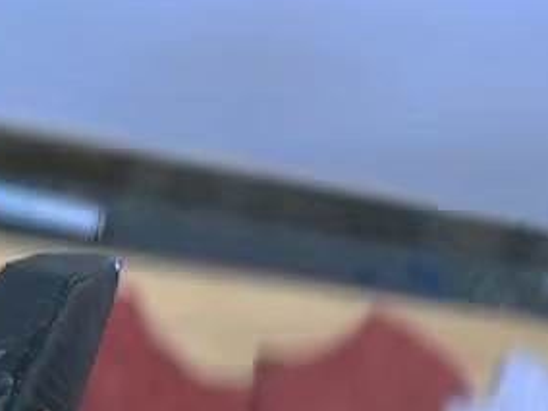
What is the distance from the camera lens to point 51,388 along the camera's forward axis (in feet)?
0.24

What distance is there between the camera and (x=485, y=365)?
0.36m

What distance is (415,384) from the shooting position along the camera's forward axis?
34.2cm

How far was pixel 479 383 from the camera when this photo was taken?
35.0cm

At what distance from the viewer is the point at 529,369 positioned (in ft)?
1.16
